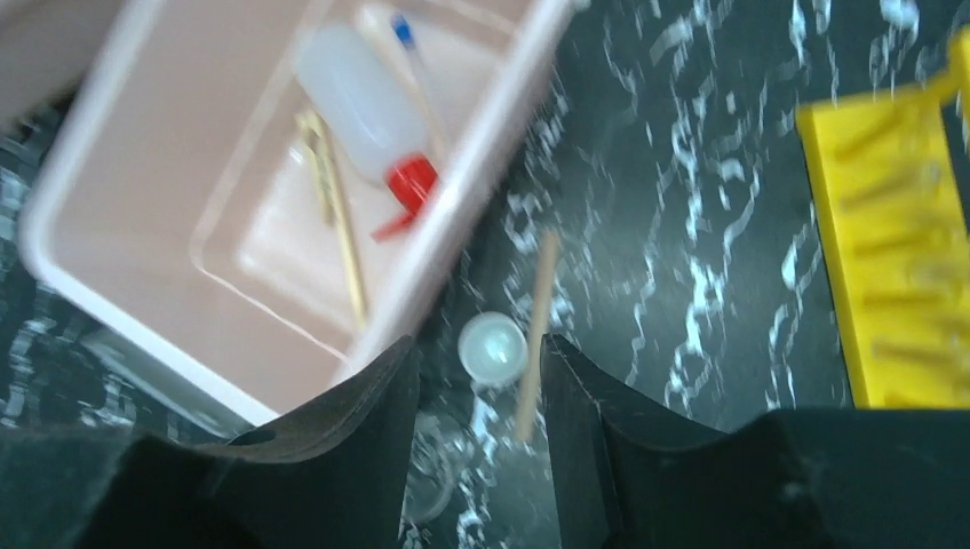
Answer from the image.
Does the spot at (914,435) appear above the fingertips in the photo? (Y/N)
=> N
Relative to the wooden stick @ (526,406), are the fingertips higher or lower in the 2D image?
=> higher
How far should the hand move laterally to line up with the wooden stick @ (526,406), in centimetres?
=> 3.8 centimetres to the right
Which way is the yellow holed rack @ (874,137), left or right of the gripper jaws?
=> right
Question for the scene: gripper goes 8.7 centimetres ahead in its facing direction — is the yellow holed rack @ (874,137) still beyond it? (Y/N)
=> Y
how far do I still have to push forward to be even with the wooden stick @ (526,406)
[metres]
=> 0.074 metres
